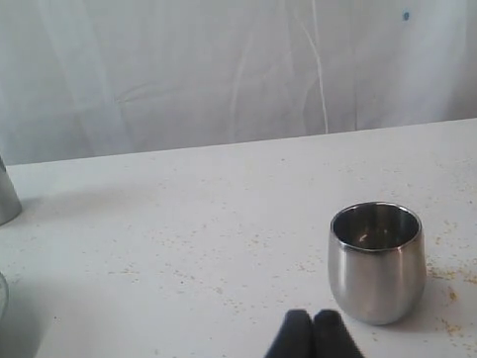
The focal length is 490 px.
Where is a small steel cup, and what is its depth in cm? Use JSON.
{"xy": [376, 237], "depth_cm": 39.1}
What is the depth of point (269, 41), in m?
0.725
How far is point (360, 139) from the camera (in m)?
0.705
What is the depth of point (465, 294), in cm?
39.4
